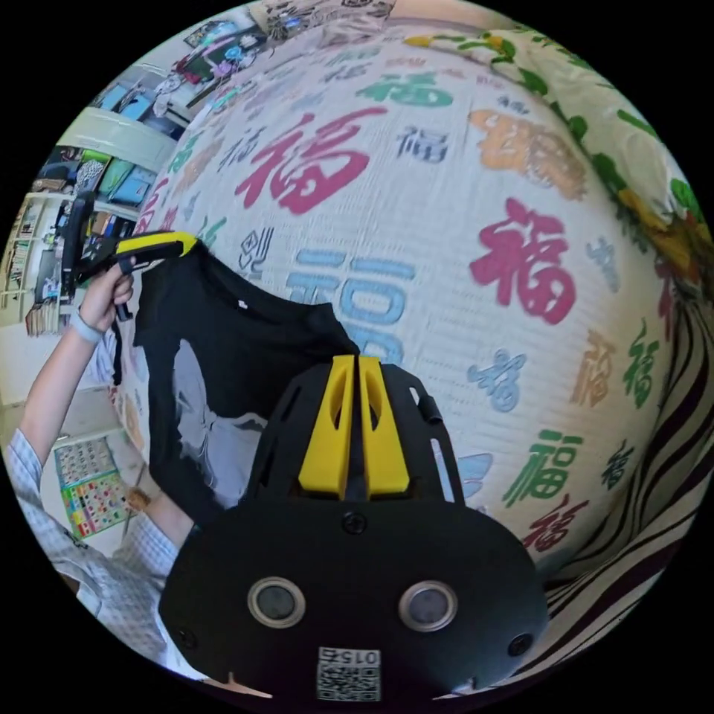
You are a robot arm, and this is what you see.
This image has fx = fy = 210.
Question: Please report the distance between the lens and the surface at (464, 361). Give it in millimeters. Leave out the unit.
Answer: 164

Question: Tell me if the surface at (422, 206) is farther away than the surface at (258, 227). Yes or no?
Answer: no

Question: Pick the farther one: the surface at (360, 298) or the surface at (224, 294).
Answer: surface at (224, 294)

Question: Find the depth of the surface at (492, 260). Give it in millimeters. Leave out the unit.
Answer: 148

Question: What's the distance from my viewpoint to the surface at (497, 240)? Give it in millimeters. Leave out the unit.
Answer: 144

Question: Quick check: how far is the surface at (258, 227) from the surface at (492, 260)? Give it in millimeters. Leave out the unit.
Answer: 253

Question: How far is the surface at (422, 206) located from the surface at (360, 298)? Give it in millimeters. Leave out the unit.
Answer: 107

